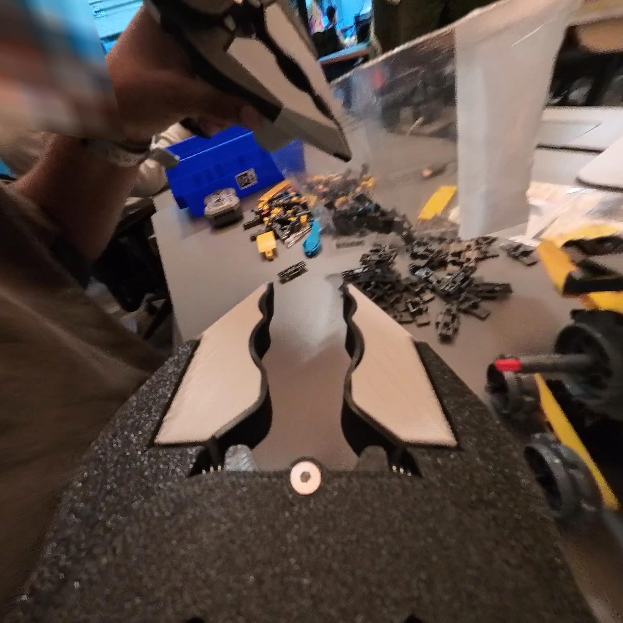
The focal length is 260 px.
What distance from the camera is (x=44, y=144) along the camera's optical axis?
0.745m

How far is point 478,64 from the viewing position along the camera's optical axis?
146mm

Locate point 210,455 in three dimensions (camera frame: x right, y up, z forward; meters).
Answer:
(-0.024, -0.034, 0.062)

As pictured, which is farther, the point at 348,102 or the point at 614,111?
the point at 614,111

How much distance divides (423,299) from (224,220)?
1.231ft

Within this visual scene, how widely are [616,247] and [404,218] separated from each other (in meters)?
0.133

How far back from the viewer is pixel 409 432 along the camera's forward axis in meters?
0.064

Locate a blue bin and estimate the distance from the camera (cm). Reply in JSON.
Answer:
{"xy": [222, 168], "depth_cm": 50.6}

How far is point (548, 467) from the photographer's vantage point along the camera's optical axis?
0.421ft

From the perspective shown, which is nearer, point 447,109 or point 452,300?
point 447,109

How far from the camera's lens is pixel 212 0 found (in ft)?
0.480

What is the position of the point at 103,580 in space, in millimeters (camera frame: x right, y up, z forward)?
(-32, -41, 40)

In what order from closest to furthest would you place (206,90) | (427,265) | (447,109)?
(447,109) < (206,90) < (427,265)

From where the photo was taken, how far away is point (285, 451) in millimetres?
186

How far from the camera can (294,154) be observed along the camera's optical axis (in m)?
0.226

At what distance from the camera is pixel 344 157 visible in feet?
0.677

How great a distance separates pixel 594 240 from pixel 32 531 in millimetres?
364
